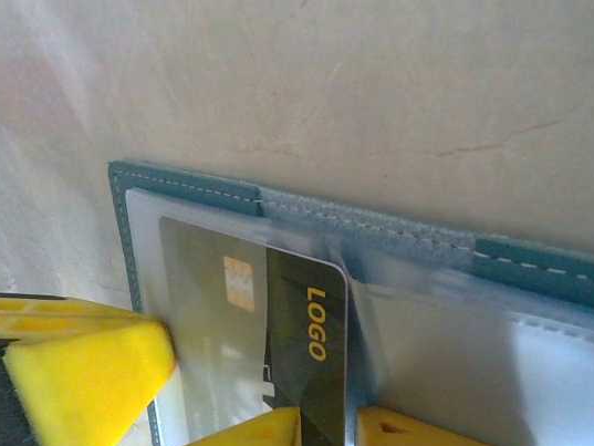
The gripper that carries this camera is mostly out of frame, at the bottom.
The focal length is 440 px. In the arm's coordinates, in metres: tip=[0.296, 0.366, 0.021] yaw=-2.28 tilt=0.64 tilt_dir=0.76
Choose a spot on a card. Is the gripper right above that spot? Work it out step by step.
Card: pixel (303, 333)
Going straight down, the gripper lands at: (327, 431)
Offset right in the image: about -0.004 m
Offset up in the image: about 0.023 m
Image right, in the arm's axes = (cos(yaw), sin(yaw)) = (cos(-2.28), sin(-2.28)) = (-0.651, -0.759)
Image up, in the arm's axes = (-sin(yaw), cos(yaw)) = (0.759, -0.651)
Move = offset right * image right + offset up * image up = -0.004 * (-0.651, -0.759) + 0.023 * (0.759, -0.651) = (0.020, -0.012) m
Target = tip + move = (0.296, 0.366) + (0.020, -0.012) = (0.316, 0.354) m
Length of the move = sqrt(0.020^2 + (-0.012)^2) = 0.023 m
Lined up (within 0.02 m)? 0.023 >= 0.02, so no
